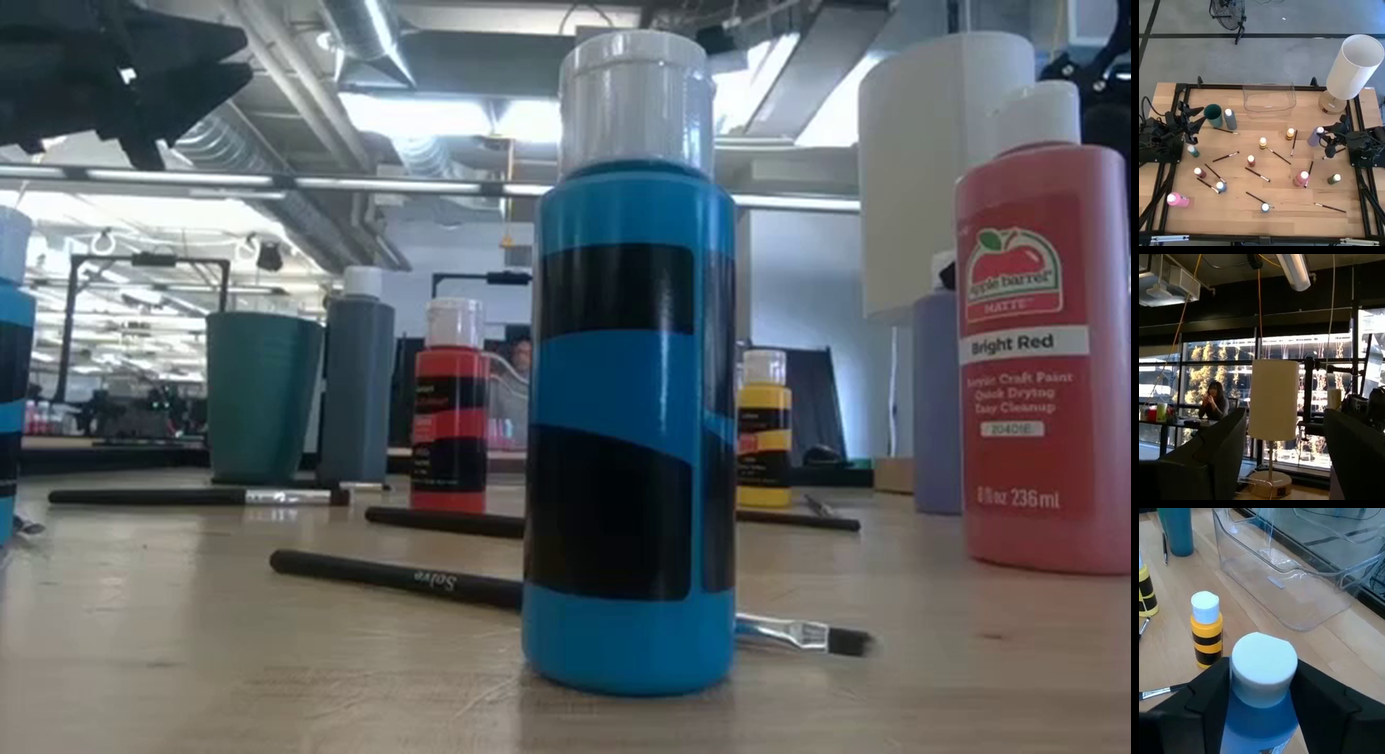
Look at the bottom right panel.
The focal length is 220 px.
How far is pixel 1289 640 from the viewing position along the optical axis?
319mm

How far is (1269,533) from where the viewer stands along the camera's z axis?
19.33 inches

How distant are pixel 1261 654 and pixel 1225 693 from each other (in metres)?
0.022

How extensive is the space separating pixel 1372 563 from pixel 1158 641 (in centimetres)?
30.1

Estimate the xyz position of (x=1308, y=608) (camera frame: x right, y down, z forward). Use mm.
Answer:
(60, -30, 301)

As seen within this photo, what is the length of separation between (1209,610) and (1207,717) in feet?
0.495

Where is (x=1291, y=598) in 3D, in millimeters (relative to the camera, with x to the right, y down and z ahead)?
(39, -44, 306)

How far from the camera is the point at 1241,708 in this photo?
0.097m

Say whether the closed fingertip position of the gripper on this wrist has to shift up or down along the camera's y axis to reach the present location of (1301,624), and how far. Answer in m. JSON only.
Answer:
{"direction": "up", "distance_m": 0.027}

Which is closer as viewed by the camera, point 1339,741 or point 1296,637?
point 1339,741

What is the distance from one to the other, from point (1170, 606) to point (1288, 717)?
0.966 feet

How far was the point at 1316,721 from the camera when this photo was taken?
0.081 m

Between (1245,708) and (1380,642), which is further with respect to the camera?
(1380,642)

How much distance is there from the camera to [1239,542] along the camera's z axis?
33.0cm

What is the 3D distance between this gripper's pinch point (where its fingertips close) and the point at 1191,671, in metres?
0.179

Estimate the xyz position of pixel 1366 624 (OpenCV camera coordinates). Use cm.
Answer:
(16.2, -1.0, 36.3)

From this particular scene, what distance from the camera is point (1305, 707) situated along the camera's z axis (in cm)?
8.9

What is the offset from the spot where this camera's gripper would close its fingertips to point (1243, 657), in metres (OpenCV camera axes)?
(-0.008, -0.007, -0.018)

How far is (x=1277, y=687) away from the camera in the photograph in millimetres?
87

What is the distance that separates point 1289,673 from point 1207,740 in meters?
0.040

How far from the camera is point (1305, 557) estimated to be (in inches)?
18.79

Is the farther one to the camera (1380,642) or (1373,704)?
(1380,642)

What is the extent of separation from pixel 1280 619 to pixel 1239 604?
0.072 metres

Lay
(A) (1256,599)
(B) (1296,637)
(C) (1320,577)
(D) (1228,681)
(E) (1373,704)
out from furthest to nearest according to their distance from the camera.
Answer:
(A) (1256,599) → (B) (1296,637) → (C) (1320,577) → (D) (1228,681) → (E) (1373,704)

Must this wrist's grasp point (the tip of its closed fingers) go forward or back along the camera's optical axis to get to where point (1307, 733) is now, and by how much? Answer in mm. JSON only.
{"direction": "back", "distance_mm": 21}

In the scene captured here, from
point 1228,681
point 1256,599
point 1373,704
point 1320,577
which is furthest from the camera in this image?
point 1256,599

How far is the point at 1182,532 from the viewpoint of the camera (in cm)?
40.9
